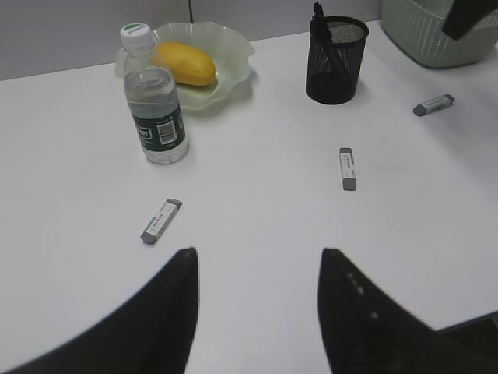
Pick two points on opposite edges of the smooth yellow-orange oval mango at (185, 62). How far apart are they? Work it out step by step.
Actual size ≈ 5.9 cm
Edge pixels: (179, 82), (190, 46)
Apparent size = √((190 − 179)² + (82 − 46)²) = 38 px
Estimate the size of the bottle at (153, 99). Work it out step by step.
Actual size ≈ 17.3 cm
Edge pixels: (130, 24), (172, 161)
Apparent size = √((172 − 130)² + (161 − 24)²) = 143 px
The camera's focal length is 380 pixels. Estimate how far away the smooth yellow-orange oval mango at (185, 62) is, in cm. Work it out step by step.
Distance from the camera = focal length × actual size ÷ apparent size = 380 × 5.9 ÷ 38 = 59.0 cm
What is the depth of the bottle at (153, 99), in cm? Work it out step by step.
Distance from the camera = focal length × actual size ÷ apparent size = 380 × 17.3 ÷ 143 = 46.0 cm
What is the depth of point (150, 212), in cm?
45.1
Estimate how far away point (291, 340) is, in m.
0.35
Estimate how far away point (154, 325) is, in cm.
7.7
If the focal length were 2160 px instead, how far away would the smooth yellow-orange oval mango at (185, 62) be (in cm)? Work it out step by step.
Distance from the camera = focal length × actual size ÷ apparent size = 2160 × 5.9 ÷ 38 = 335.4 cm
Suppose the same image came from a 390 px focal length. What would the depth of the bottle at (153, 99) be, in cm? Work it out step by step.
Distance from the camera = focal length × actual size ÷ apparent size = 390 × 17.3 ÷ 143 = 47.2 cm
